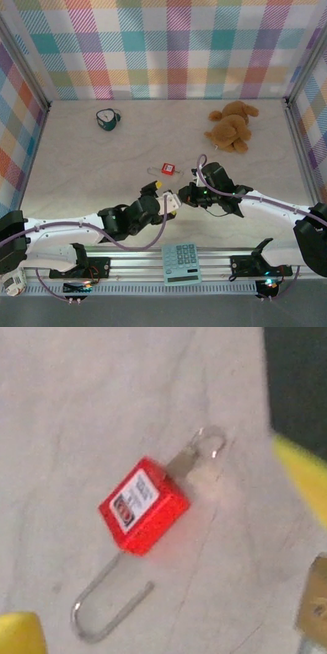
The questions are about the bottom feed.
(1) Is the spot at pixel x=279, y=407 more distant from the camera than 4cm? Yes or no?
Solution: Yes
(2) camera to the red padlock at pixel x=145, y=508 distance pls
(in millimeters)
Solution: 282
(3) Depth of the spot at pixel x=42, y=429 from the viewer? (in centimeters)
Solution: 42
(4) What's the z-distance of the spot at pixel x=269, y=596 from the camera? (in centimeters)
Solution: 24
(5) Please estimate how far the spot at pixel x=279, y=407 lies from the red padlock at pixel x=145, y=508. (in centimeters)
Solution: 19
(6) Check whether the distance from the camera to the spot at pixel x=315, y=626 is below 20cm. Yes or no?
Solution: Yes
